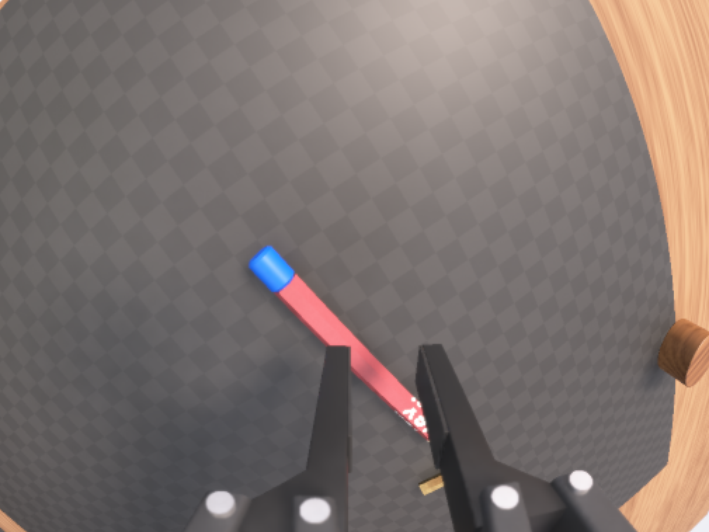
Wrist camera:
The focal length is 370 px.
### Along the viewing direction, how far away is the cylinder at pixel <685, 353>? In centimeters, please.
14.7

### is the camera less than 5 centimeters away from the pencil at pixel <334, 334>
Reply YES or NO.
NO

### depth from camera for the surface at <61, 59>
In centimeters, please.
8.3

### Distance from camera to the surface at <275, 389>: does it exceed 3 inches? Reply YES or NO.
YES

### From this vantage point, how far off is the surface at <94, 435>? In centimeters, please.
12.3

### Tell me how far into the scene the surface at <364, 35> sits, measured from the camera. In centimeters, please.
10.0

